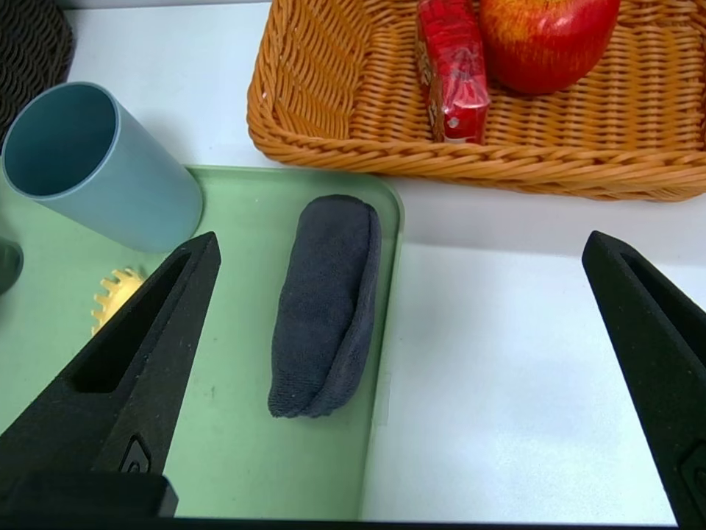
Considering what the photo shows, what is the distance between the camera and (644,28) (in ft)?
1.043

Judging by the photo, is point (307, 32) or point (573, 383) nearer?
point (573, 383)

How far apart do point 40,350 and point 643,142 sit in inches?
16.77

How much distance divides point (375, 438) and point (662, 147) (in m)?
0.248

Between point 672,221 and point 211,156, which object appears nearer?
point 672,221

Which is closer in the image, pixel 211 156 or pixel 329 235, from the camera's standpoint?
pixel 329 235

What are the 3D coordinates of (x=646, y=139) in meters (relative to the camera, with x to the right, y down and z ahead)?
(0.183, -0.078, 0.296)

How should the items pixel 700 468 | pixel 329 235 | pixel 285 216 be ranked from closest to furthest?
1. pixel 700 468
2. pixel 329 235
3. pixel 285 216

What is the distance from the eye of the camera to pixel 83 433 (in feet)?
0.228

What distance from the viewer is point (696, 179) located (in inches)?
8.20

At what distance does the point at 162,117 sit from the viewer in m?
0.391

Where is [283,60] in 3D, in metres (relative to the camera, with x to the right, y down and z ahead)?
(-0.040, -0.119, 0.280)

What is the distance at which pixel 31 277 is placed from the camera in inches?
14.19

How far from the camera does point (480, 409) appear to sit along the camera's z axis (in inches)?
10.80

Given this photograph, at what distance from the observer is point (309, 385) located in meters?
0.246

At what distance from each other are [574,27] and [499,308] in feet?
0.533

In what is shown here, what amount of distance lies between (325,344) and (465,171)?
112mm

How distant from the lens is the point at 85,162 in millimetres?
306

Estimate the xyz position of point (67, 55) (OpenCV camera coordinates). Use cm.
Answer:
(-25.2, -18.4, 42.3)

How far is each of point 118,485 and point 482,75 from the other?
0.880 feet

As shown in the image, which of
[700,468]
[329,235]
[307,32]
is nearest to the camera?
[700,468]

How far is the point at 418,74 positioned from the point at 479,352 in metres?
0.193

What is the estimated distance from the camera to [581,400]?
0.268 meters
